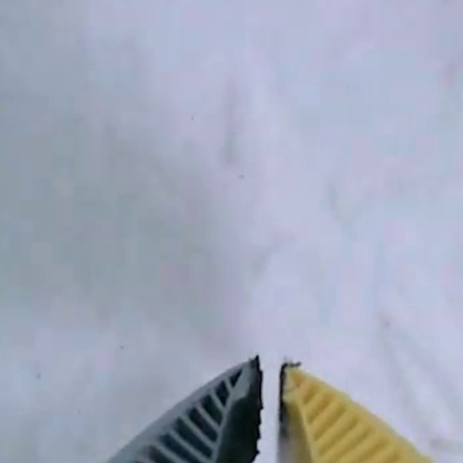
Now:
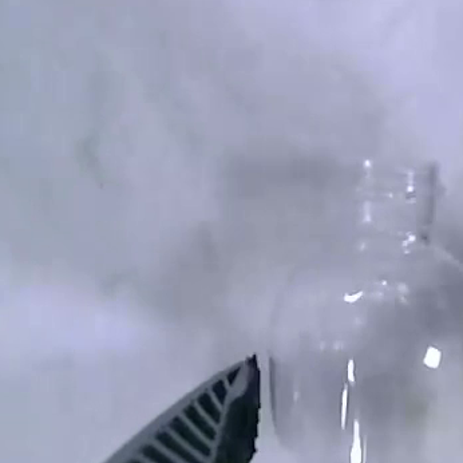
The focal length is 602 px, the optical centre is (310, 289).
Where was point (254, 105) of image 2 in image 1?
[344, 78]
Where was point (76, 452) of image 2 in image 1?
hidden
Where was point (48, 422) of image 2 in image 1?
hidden
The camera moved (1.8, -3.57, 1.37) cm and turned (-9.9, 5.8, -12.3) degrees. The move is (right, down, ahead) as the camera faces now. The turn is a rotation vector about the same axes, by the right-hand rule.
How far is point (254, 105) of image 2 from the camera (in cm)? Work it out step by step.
In image 1: (344, 78)
Lens distortion: small
Without the rotation = (344, 78) rotated by (9.9, -5.8, 12.3) degrees = (343, -39)
Shift in y = -39 - 105 = -144 px
Pixels from centre = -39 - 289 = -328 px
Depth = (focal length * move down - pixels from centre * move ahead) / shift = (602 * (-3.57) - (-328) * 1.37) / (-144) = (-2149.14 - (-449.36)) / (-144) = -1699.78 / (-144) = 11.8 cm
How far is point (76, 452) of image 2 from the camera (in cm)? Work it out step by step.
In image 1: hidden, so can't triangulate
Depth ~ 13.8 cm
